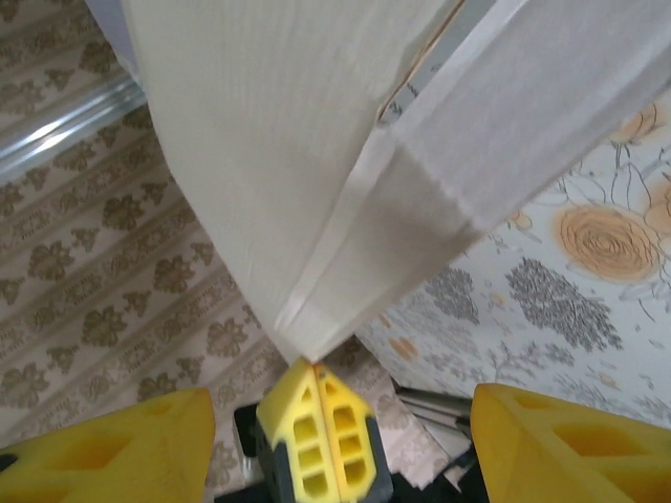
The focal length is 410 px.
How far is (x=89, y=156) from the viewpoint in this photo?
719mm

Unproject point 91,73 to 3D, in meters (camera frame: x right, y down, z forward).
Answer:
(-0.416, -0.299, 0.682)

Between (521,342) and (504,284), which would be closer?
(504,284)

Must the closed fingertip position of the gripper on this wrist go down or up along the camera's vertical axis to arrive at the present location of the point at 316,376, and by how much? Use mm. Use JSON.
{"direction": "down", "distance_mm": 22}

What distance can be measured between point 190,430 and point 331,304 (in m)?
0.079

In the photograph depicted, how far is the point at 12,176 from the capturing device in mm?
682

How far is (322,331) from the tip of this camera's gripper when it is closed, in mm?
77

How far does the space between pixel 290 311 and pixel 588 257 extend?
134 millimetres

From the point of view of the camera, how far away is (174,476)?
0.241 feet

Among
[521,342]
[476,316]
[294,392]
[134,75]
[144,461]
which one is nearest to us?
[144,461]

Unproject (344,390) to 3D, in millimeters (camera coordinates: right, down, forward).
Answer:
(3, 65, 192)

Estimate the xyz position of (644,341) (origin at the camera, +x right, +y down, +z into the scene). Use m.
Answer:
(0.139, 0.041, 0.184)

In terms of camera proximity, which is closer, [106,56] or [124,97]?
[106,56]

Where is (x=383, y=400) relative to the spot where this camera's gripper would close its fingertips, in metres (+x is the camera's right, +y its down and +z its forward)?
(0.076, 0.222, 0.611)

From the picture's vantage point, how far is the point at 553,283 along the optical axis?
0.207m

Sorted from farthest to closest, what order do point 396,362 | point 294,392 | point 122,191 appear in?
1. point 122,191
2. point 396,362
3. point 294,392

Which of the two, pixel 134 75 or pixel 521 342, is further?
pixel 134 75

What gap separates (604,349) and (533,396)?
0.529ft

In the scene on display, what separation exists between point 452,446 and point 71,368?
0.605m

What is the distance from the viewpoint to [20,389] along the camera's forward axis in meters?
0.614

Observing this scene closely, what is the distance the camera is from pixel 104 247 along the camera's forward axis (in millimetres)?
686

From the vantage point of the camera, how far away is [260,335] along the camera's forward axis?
0.695 metres

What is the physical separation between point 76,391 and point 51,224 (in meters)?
0.277

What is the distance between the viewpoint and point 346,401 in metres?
0.190

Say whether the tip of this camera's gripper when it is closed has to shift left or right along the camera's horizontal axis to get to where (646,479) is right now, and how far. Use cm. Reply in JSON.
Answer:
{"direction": "right", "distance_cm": 4.3}

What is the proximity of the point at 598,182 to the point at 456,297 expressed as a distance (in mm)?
158

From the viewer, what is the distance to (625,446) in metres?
0.066
